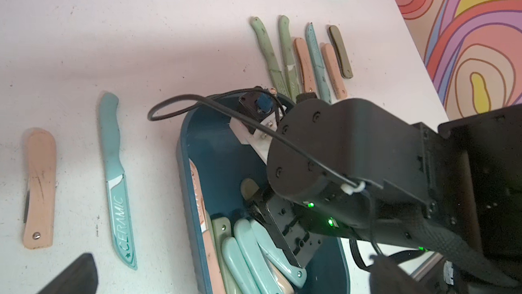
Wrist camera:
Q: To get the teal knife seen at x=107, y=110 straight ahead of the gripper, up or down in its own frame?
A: Down.
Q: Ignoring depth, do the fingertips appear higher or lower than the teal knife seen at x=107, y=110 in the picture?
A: Lower.
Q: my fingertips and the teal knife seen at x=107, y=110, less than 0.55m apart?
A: Yes.
